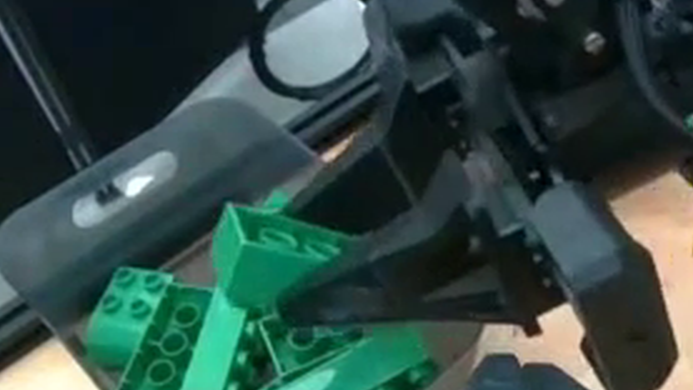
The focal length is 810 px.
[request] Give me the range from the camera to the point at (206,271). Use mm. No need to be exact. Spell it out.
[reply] four hundred forty-three millimetres
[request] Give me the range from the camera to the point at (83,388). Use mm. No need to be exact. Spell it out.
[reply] four hundred ten millimetres
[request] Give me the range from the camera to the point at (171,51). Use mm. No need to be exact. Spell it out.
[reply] one thousand six hundred sixty-seven millimetres
